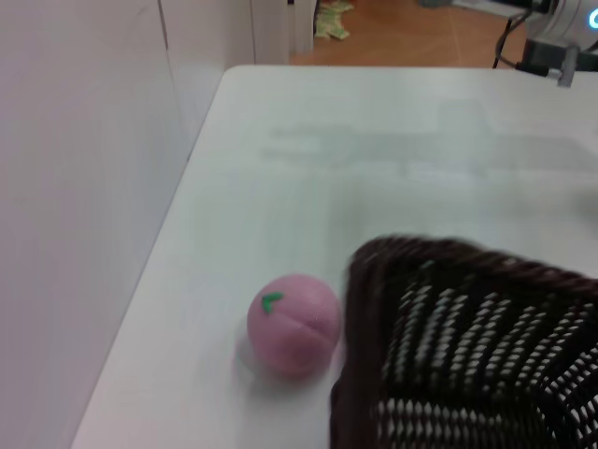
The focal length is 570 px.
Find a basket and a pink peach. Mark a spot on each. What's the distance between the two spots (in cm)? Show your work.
Basket: at (467, 346), depth ≈ 33.9 cm
Pink peach: at (294, 323), depth ≈ 34.8 cm
Offset in the image plane ≈ 10.3 cm
Depth offset = 34.8 − 33.9 = 0.9 cm
Straight-line distance = √(offset in the image plane² + depth offset²) = √(10.3² + 0.9²) = 10.3 cm
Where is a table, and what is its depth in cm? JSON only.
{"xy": [374, 141], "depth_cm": 58.9}
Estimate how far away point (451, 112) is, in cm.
62.6
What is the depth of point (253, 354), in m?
0.398
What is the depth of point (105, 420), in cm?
36.3
